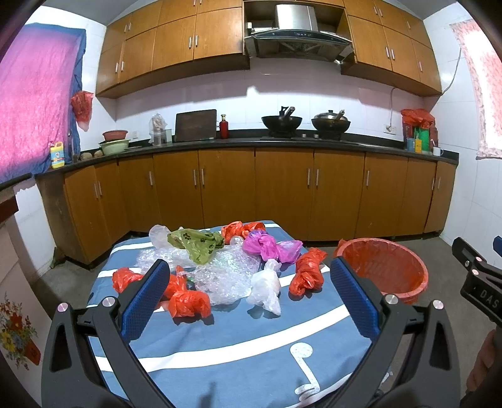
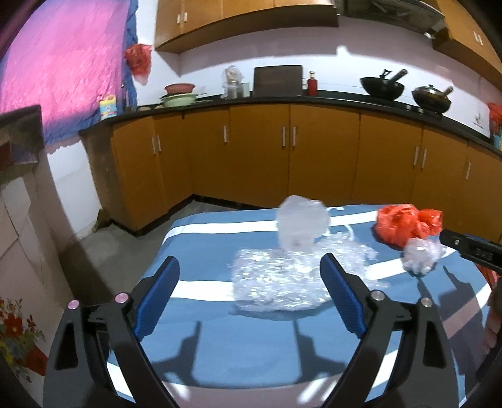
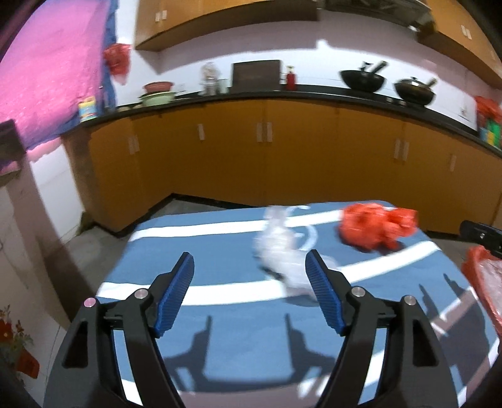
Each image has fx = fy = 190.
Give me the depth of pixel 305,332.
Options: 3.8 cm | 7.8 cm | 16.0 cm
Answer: 16.0 cm
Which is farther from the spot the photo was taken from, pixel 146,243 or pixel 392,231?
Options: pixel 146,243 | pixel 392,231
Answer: pixel 146,243
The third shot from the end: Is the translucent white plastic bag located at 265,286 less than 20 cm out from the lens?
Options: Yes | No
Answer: No
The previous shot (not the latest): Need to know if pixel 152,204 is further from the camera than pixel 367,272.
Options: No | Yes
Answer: Yes
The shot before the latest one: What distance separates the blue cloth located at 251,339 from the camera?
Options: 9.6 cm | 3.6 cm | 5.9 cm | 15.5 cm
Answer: 15.5 cm
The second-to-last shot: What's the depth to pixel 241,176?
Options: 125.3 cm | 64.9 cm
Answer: 125.3 cm
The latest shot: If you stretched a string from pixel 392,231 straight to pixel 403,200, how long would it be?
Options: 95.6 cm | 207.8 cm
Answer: 95.6 cm
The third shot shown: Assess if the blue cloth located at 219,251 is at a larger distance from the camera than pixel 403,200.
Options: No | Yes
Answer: No
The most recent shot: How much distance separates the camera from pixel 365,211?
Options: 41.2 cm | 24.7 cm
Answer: 24.7 cm
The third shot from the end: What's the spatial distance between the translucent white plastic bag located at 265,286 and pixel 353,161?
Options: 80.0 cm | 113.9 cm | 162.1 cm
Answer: 113.9 cm
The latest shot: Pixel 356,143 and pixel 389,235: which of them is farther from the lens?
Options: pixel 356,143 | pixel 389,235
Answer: pixel 356,143
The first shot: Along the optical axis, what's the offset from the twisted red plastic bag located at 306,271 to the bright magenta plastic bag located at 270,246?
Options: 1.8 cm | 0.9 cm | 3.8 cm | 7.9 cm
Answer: 7.9 cm
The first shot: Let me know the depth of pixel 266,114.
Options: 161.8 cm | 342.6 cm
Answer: 161.8 cm
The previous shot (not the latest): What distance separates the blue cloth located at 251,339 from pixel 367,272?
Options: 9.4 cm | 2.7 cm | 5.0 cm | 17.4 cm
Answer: 17.4 cm
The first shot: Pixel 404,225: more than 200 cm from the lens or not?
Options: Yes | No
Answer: No
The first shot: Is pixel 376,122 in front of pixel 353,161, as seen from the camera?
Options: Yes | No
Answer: No
